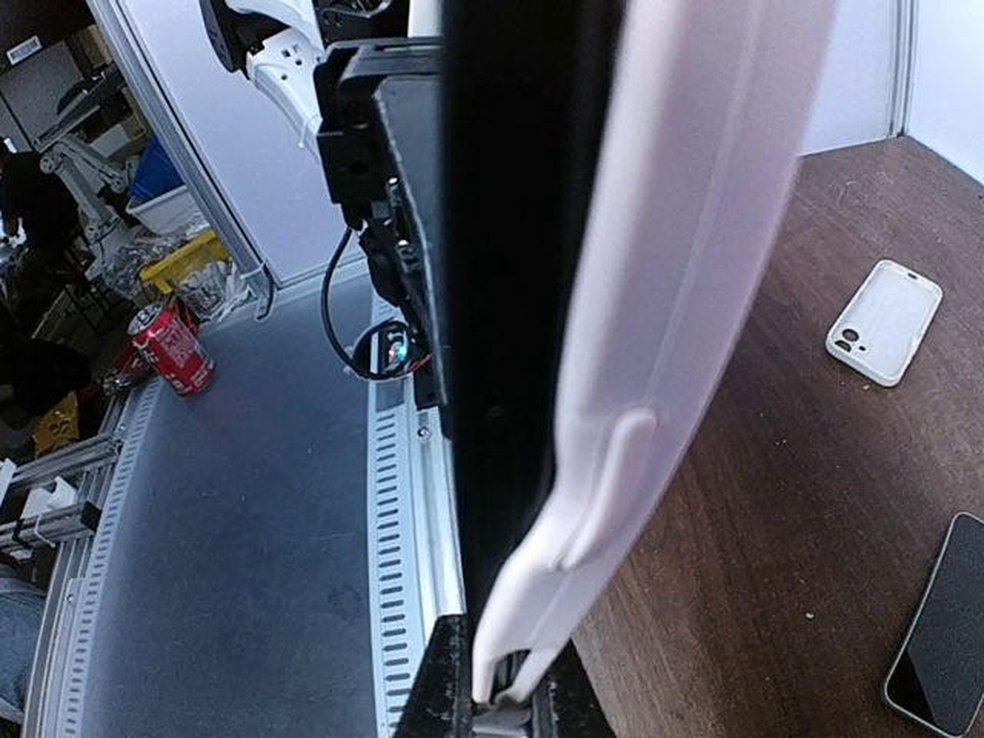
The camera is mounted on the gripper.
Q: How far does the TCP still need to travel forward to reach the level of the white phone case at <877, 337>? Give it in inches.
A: Estimated 11.4 in.
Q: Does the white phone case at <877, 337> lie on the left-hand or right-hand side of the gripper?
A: I'm going with right.
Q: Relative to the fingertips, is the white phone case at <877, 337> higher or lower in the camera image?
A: In the camera image, the white phone case at <877, 337> appears higher than the fingertips.
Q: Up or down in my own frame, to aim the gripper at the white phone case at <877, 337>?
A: Go down.
